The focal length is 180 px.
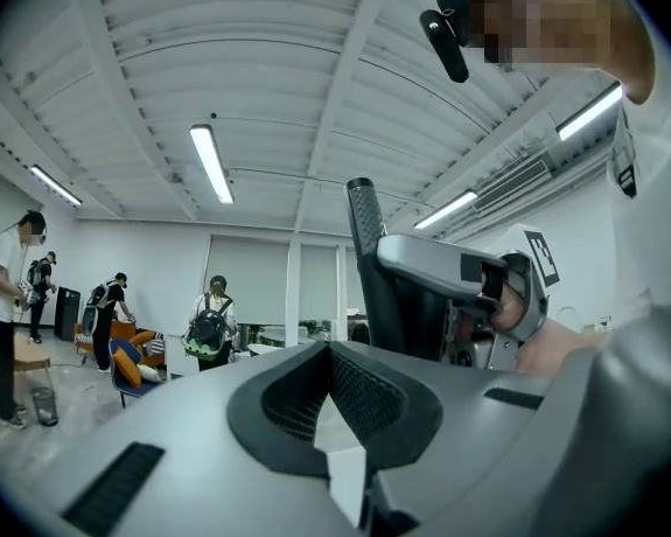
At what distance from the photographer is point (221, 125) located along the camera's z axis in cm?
121.2

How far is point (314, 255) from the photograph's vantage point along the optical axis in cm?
356.7

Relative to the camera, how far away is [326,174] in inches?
82.80

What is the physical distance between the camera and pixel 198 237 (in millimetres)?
2817

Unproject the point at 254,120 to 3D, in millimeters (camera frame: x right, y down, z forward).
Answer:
(-749, -1393, 1248)

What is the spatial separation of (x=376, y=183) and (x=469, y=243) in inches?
100.22

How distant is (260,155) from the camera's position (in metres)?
1.698

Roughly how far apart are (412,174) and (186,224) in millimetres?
4065

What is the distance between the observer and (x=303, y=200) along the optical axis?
2353mm

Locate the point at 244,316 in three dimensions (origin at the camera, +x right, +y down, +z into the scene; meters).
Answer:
(-1.638, 0.900, 2.928)

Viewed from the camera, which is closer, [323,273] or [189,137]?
[189,137]

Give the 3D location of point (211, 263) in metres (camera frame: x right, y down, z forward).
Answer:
(-2.328, -0.074, 2.891)

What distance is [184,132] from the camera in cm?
115.8

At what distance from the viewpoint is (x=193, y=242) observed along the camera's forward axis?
2762mm

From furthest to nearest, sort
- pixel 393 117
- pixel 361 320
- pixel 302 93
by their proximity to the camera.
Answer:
pixel 361 320
pixel 393 117
pixel 302 93

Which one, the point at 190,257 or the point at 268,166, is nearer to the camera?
the point at 268,166

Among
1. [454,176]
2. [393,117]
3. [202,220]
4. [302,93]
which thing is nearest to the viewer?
[302,93]

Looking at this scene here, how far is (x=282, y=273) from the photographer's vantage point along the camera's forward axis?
3306 millimetres

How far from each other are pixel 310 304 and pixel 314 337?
650 millimetres

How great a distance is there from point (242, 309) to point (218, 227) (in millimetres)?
1679

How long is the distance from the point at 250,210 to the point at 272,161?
1.326m

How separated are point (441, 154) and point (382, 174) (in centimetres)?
78.1

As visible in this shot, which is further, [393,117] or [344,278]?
[344,278]
